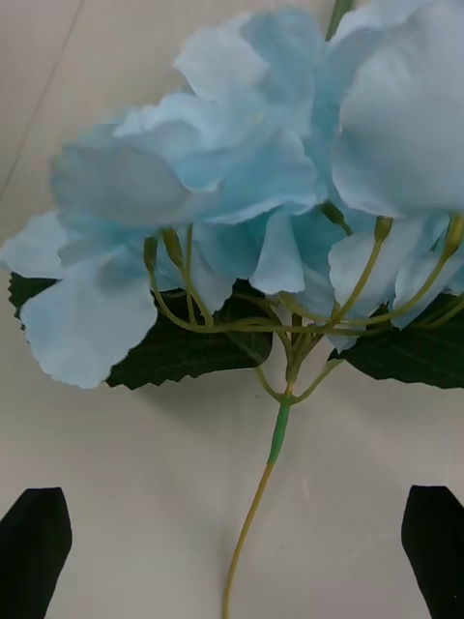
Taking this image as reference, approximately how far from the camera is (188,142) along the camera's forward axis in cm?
8.0

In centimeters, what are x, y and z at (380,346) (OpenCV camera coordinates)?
(4.0, 0.9, 10.0)

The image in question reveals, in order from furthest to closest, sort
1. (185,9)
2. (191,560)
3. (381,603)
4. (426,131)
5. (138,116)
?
(191,560) > (381,603) > (185,9) > (138,116) > (426,131)

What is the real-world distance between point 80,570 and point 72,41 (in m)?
0.272

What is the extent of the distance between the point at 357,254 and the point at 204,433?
4.93 inches

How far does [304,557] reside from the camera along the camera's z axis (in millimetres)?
181

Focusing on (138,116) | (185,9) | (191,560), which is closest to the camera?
(138,116)

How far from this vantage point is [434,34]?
6.1cm

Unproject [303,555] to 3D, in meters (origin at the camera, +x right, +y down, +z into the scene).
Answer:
(0.036, 0.118, 0.181)

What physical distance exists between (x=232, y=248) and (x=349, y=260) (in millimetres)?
29

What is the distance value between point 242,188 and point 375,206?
0.028m

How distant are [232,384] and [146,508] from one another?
0.288 feet

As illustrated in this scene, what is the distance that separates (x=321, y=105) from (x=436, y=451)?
142 mm

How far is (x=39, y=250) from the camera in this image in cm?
11.0

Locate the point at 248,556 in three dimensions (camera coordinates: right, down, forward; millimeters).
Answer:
(11, 123, 189)

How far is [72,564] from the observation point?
0.220m

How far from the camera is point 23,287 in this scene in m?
0.122

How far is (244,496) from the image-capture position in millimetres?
182

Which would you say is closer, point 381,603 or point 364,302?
point 364,302

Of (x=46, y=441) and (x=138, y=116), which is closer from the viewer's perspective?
(x=138, y=116)

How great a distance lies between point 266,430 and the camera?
0.564 feet

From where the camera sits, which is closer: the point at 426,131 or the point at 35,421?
the point at 426,131

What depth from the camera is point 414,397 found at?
15.3 centimetres
